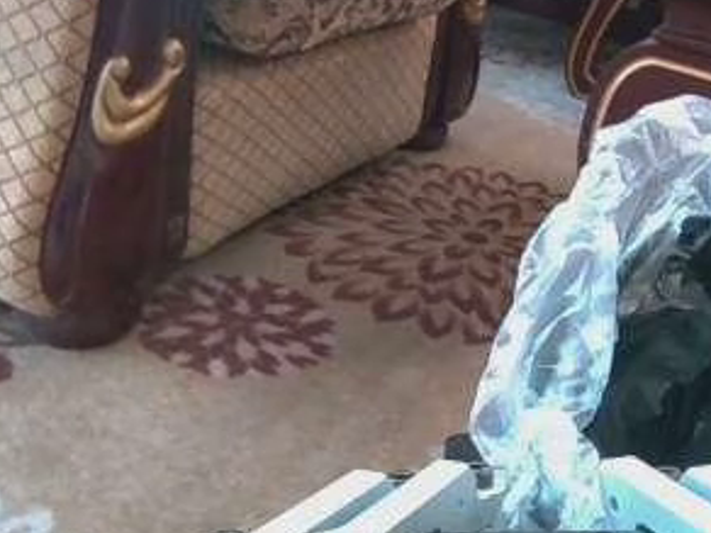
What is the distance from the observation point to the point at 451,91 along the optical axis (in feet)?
5.28

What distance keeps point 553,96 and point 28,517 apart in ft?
5.28

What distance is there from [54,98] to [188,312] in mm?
313

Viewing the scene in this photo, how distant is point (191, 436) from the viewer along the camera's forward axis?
91.2cm

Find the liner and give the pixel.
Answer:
[658, 244]

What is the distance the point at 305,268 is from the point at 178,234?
0.691 ft

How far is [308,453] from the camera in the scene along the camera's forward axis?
2.982 feet

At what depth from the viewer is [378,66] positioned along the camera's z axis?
4.489 ft

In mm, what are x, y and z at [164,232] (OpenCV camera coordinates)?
(-197, -36, 1032)

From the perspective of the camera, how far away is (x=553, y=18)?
284.9cm

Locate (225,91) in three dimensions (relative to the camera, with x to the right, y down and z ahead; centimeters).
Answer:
(-13.8, -19.0, 105.1)

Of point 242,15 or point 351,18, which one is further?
point 351,18

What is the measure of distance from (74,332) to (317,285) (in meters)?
0.31

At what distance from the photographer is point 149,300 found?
1.11 m

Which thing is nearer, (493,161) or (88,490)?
(88,490)

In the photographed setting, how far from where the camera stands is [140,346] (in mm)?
1032

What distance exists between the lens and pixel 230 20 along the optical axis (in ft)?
3.25
